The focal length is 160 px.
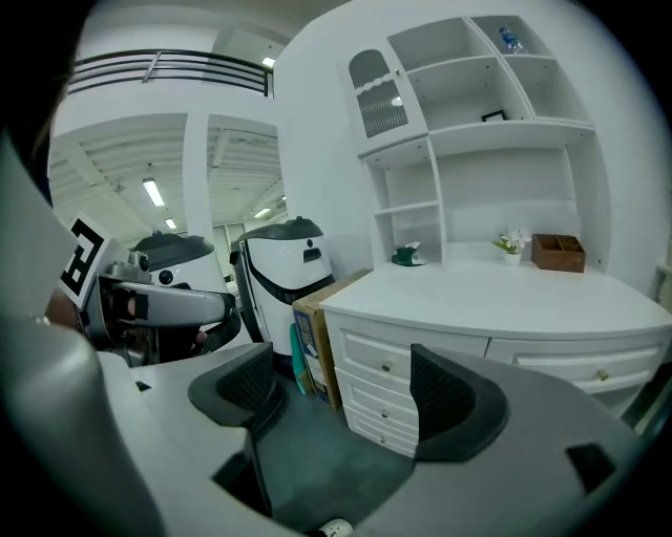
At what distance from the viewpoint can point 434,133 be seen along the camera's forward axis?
15.90 inches

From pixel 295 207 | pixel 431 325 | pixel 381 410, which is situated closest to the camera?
pixel 431 325

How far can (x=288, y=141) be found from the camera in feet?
4.30

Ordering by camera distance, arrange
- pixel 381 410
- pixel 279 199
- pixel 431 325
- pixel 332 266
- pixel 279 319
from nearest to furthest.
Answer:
pixel 431 325, pixel 381 410, pixel 279 319, pixel 332 266, pixel 279 199

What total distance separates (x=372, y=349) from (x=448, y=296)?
0.23 meters

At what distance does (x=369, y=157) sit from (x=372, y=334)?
66.0 cm

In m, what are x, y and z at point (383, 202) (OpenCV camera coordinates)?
(0.223, -0.315, 0.715)

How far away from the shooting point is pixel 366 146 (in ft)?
1.80

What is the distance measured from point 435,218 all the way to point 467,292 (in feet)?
1.82

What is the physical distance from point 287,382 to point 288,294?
659 millimetres

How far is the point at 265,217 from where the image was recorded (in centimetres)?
473.1

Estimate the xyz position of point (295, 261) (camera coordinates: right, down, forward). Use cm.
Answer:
(-24.0, -3.8, 89.0)

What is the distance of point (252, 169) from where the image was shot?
2566 mm

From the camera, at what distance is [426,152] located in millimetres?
524

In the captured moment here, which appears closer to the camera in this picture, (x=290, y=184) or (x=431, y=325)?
(x=431, y=325)

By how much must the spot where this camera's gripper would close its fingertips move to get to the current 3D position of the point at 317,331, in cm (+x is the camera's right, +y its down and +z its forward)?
(-7.0, 19.6, 48.6)

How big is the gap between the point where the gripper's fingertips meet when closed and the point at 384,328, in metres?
0.25

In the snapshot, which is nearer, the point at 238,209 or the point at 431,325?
the point at 431,325

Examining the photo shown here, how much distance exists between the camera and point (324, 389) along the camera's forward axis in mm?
702

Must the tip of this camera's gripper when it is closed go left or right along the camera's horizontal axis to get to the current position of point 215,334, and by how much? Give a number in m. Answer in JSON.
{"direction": "left", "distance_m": 0.504}

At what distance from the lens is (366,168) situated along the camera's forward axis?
1.966ft

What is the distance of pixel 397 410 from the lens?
1.156 ft

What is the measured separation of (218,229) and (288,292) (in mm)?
4836

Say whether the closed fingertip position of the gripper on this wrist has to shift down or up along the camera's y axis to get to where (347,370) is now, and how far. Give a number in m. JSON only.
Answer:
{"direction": "down", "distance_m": 0.265}

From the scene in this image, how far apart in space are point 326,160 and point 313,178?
190 mm

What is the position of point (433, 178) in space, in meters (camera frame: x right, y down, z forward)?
(0.485, -0.455, 0.671)

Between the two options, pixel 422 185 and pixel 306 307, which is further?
pixel 422 185
